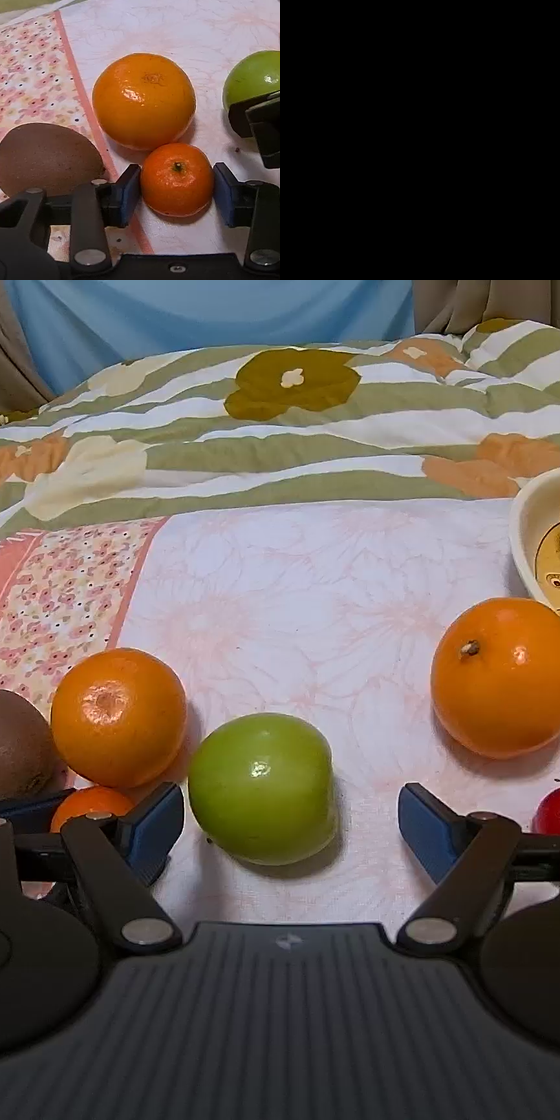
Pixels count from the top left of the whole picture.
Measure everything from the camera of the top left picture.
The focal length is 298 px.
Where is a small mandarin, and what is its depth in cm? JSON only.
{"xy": [177, 178], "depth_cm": 13.2}
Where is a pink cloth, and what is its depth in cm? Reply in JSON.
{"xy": [191, 19], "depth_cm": 26.3}
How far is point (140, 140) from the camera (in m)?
0.154
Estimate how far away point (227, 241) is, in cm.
14.3
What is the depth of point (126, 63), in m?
0.163
